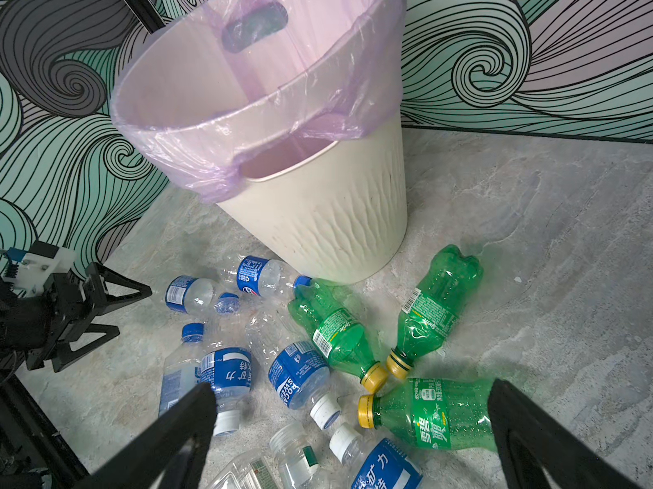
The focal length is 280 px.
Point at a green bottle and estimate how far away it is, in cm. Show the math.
Location: (430, 312)
Endpoints: (393, 374), (464, 256)
Apparent size = √((464 - 393)² + (374 - 256)²) = 138 px
Real size ≈ 15.3 cm
Depth = focal length · real size / apparent size = 280 · 15.3 / 138 = 31.0 cm
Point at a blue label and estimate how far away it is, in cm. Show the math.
Location: (299, 360)
Endpoints: (278, 354), (305, 380)
Apparent size = √((305 - 278)² + (380 - 354)²) = 37 px
Real size ≈ 4.4 cm
Depth = focal length · real size / apparent size = 280 · 4.4 / 37 = 33.3 cm
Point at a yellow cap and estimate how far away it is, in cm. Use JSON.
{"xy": [365, 402], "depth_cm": 30.4}
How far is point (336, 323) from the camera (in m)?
0.34
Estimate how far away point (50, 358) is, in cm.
35.2
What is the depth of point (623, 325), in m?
0.31
